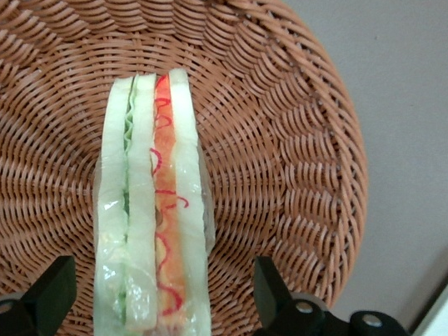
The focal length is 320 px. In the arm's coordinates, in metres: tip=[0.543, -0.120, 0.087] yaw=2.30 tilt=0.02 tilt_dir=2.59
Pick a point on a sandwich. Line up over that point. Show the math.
Sandwich: at (151, 223)
Going straight down, the gripper lands at: (167, 263)
Gap right in the image ~ -0.006 m
Gap up in the image ~ 0.027 m
Image right, in the arm's axes = (cos(yaw), sin(yaw)) = (cos(2.30), sin(2.30)) = (-0.666, 0.746)
Image up, in the arm's axes = (-sin(yaw), cos(yaw)) = (-0.746, -0.666)
Move = gap right * image right + gap up * image up = -0.006 * (-0.666, 0.746) + 0.027 * (-0.746, -0.666) = (-0.016, -0.022) m
Target = tip + move = (0.543, -0.120) + (-0.016, -0.022) = (0.527, -0.142) m
Length of the move = sqrt((-0.016)**2 + (-0.022)**2) = 0.027 m
Lined up already (within 0.02 m)? 0.027 >= 0.02, so no
